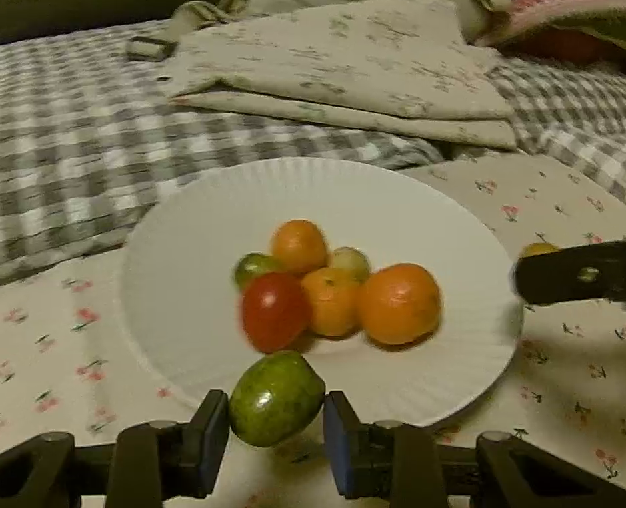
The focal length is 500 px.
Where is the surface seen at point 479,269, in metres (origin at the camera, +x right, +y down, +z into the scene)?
(0.095, 0.008, 0.274)

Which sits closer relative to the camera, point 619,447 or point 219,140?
point 619,447

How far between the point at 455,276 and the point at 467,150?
0.178 m

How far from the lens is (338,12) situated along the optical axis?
1.647 ft

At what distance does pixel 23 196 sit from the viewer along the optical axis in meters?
0.287

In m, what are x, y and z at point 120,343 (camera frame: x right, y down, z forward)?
(-0.104, 0.048, 0.251)

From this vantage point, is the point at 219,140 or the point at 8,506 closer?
the point at 8,506

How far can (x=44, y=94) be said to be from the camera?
385 mm

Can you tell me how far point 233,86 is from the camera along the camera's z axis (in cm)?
36.6

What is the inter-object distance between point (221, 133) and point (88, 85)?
0.162 m

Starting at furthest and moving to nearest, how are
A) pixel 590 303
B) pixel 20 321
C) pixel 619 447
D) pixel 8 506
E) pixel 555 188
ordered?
pixel 555 188
pixel 590 303
pixel 20 321
pixel 619 447
pixel 8 506

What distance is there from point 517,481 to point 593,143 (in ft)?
1.365

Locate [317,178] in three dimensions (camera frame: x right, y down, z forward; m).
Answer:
(0.003, -0.051, 0.331)

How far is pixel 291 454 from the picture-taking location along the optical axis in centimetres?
21.0

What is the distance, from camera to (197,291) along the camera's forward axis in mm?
262

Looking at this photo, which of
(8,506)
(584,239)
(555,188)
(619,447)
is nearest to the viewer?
(8,506)

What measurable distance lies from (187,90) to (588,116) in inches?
17.35

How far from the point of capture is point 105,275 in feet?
0.939

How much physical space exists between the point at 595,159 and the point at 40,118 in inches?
18.31

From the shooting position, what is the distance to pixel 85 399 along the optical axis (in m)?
0.220

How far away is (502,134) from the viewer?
41.3 centimetres

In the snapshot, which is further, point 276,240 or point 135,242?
point 276,240

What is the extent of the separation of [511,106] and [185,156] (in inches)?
12.77
